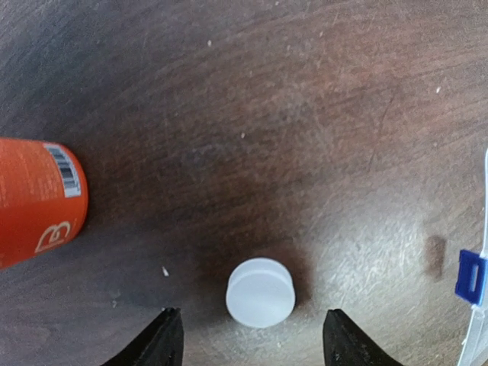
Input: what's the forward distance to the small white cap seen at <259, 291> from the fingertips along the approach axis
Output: For the fingertips to be even with the small white cap seen at <259, 291>, the arm must advance 0.9cm.
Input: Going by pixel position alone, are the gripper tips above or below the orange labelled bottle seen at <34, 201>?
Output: In the image, the gripper tips are below the orange labelled bottle seen at <34, 201>.
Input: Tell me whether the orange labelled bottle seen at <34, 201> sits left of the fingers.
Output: yes
